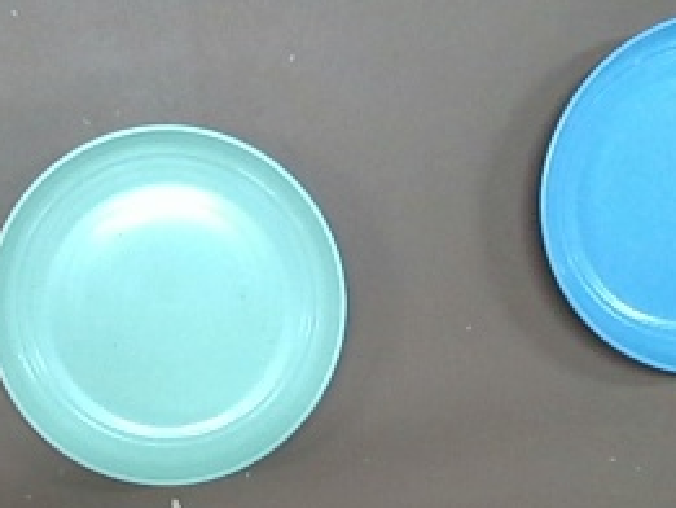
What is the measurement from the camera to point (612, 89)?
597 millimetres

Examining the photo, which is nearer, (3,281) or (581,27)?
(3,281)

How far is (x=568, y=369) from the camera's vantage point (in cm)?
61.0

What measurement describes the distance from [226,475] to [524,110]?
26.7 cm

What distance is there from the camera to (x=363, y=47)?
0.585 meters

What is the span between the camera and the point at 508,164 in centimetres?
60.0

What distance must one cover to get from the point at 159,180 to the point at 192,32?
84mm

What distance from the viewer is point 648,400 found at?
2.028 feet

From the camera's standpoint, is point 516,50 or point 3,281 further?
point 516,50

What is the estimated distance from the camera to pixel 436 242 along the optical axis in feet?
1.951

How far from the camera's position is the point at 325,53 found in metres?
0.582

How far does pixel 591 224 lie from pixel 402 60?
0.140m

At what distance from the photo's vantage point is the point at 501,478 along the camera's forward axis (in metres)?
0.606

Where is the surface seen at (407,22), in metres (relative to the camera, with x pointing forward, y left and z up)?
(0.589, -0.036, 0.127)

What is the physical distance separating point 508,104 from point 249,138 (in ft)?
0.481

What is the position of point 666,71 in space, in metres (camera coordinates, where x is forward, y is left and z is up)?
(0.606, -0.177, 0.098)

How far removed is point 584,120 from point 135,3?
255mm

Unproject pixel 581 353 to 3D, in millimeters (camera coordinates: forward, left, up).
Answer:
(611, -138, -60)

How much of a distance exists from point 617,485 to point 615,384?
0.200 ft

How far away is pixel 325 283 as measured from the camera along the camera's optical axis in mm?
565
